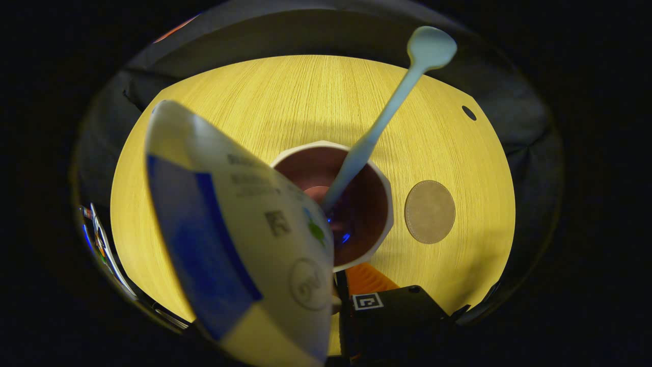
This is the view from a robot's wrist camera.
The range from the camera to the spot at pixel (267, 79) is 33.0 centimeters.
